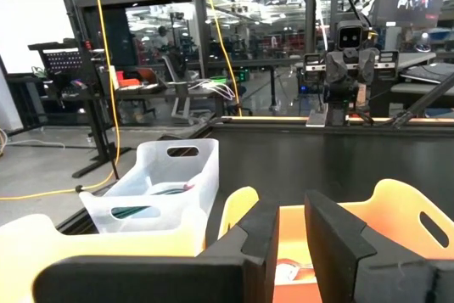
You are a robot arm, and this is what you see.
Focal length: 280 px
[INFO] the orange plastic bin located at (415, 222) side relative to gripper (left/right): right
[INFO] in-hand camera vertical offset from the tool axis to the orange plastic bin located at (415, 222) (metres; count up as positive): -0.10
